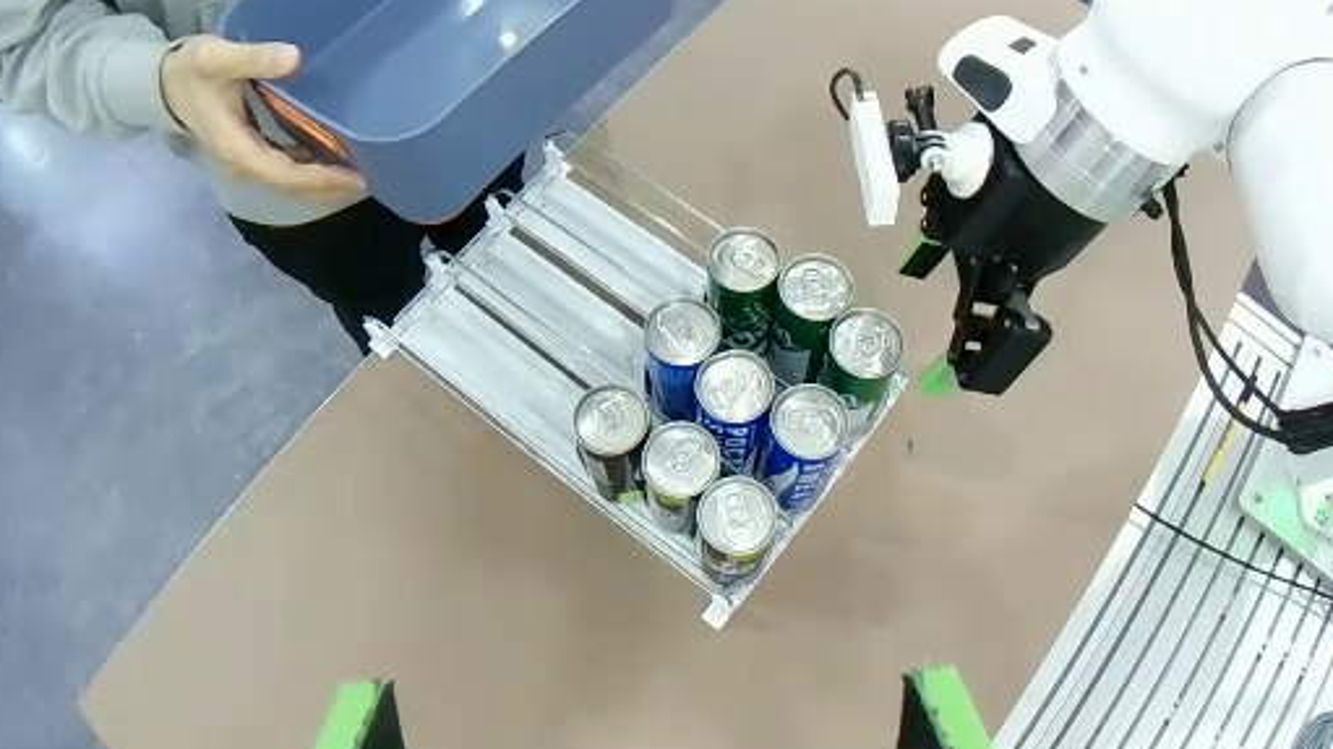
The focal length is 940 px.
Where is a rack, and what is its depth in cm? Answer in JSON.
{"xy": [525, 319], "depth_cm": 78.5}
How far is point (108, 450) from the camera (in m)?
1.714
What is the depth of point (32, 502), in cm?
167.1
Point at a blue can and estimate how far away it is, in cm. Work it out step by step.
Position in the image: (809, 418)
Endpoints: (770, 440), (838, 457)
Size in the image = sqrt((838 - 770)^2 + (457 - 440)^2) = 70 px
Actual size ≈ 4.5 cm
Distance from the camera = focal length * actual size / size in the image = 940 * 4.5 / 70 = 60.4 cm
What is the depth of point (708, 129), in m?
0.857
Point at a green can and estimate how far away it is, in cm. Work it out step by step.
Position in the image: (744, 262)
Endpoints: (710, 284), (772, 293)
Size in the image = sqrt((772 - 710)^2 + (293 - 284)^2) = 63 px
Actual size ≈ 4.3 cm
Distance from the camera = focal length * actual size / size in the image = 940 * 4.3 / 63 = 64.2 cm
